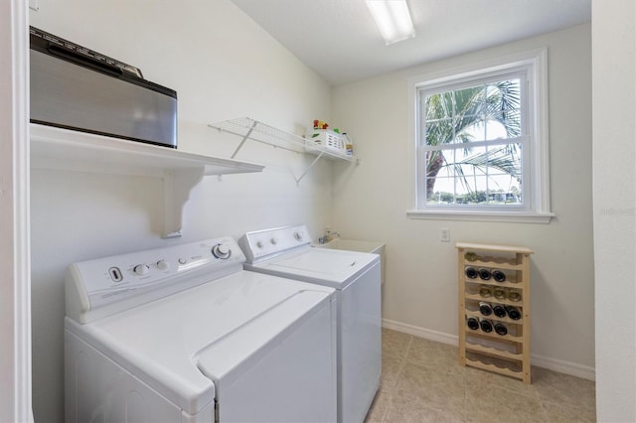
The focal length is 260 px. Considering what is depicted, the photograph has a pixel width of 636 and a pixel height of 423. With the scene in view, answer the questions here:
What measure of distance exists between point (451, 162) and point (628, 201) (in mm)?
1862

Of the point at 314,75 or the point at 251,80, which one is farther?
the point at 314,75

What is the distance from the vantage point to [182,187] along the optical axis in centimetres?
125

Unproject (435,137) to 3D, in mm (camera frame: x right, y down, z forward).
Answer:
(1116, -702, 2502)

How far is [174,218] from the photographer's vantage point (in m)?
1.28

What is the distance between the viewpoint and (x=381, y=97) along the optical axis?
2607 mm

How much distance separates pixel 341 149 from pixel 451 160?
3.36 ft

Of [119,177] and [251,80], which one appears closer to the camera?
[119,177]

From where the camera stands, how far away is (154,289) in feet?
3.42

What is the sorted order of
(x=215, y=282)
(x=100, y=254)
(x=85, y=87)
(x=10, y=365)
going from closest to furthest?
(x=10, y=365), (x=85, y=87), (x=100, y=254), (x=215, y=282)

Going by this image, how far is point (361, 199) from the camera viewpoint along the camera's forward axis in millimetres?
2715

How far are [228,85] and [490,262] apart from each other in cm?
222

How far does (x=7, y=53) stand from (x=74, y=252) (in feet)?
2.83

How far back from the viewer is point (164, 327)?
2.76 feet

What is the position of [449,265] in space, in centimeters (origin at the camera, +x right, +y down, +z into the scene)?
(116, 48, 232)

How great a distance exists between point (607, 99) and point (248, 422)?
52.4 inches

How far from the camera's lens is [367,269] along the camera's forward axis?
5.12ft

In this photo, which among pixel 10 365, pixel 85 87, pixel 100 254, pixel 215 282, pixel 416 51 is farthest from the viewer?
pixel 416 51

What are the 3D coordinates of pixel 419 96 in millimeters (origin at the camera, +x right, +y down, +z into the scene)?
(984, -1108, 2549)

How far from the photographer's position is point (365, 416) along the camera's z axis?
5.09 ft

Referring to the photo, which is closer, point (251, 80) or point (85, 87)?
point (85, 87)

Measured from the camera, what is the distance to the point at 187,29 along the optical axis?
1.39 metres

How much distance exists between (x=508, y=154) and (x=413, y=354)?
1.86 m
